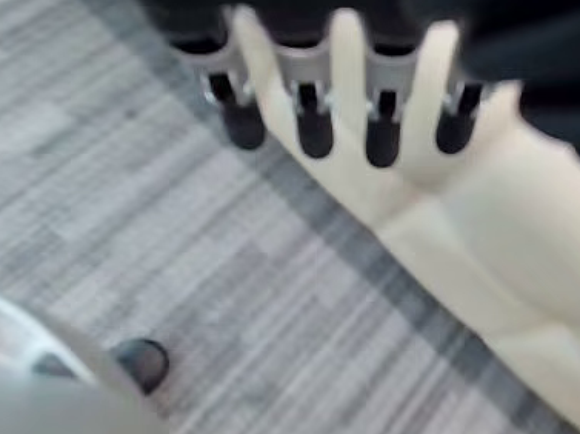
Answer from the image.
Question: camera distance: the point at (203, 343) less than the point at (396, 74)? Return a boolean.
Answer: false

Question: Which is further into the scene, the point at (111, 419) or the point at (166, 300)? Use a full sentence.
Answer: When the point at (111, 419) and the point at (166, 300) are compared by camera distance, the farther is the point at (166, 300).

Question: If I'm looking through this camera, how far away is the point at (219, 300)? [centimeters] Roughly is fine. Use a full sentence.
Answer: The depth of the point at (219, 300) is 59 centimetres.

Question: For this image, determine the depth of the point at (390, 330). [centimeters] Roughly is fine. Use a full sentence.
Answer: Looking through the camera, the point at (390, 330) is about 62 centimetres away.

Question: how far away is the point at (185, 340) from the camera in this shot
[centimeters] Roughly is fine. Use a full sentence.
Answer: The point at (185, 340) lies at roughly 58 centimetres from the camera.

